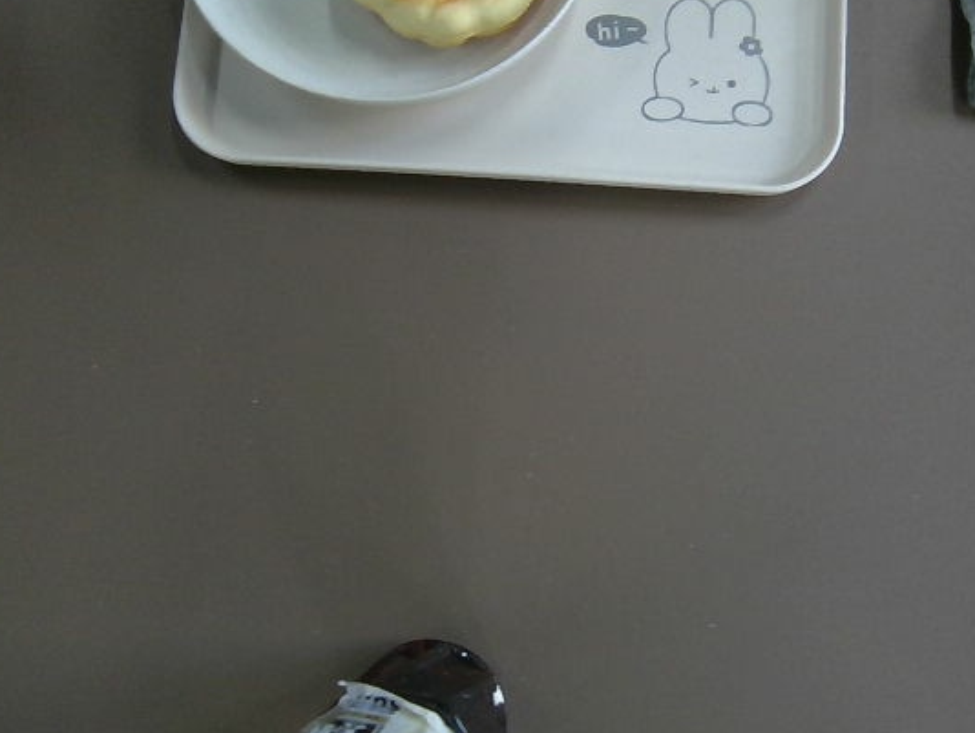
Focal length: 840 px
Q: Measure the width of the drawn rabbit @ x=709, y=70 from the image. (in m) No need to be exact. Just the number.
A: 0.05
